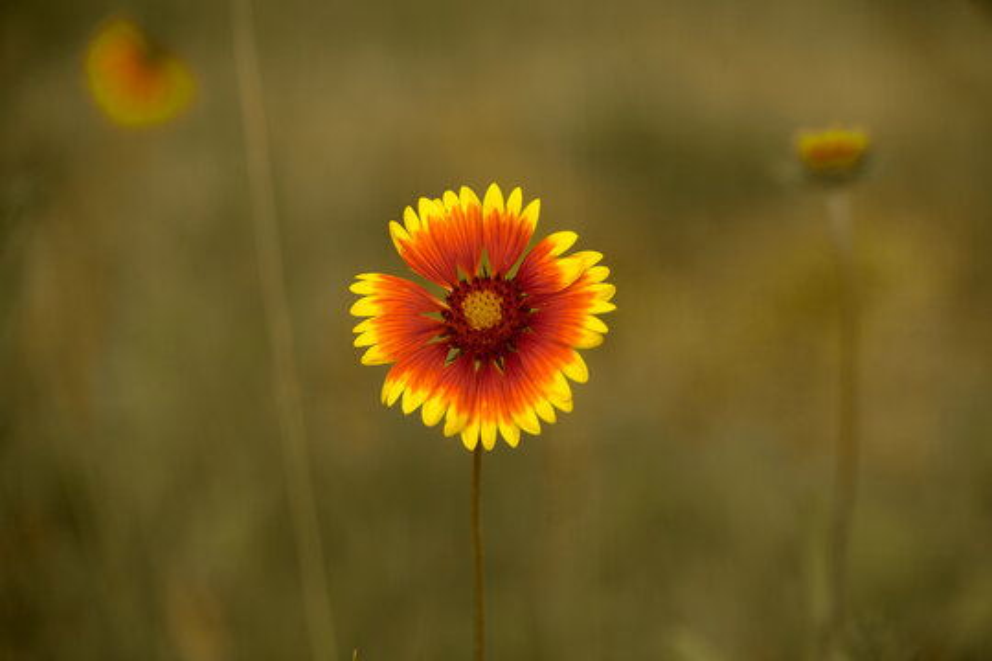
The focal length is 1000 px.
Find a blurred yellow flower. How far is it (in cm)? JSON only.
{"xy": [135, 76], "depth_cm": 44.2}
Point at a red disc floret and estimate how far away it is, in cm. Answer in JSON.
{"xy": [491, 333], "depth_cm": 20.9}
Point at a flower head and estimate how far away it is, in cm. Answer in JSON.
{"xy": [482, 316], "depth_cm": 20.7}
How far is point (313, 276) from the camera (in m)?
0.498
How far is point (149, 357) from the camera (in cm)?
42.3
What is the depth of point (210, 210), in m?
0.551
